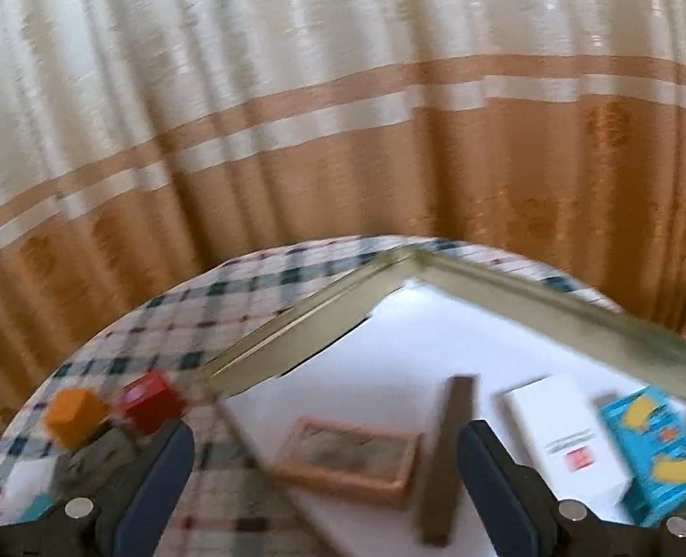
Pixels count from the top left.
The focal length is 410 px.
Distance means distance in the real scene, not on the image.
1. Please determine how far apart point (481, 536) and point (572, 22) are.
61.5 cm
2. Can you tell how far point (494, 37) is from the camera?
46.5 cm
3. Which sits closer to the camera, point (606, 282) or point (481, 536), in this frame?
point (481, 536)
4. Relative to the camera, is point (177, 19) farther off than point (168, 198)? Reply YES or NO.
NO
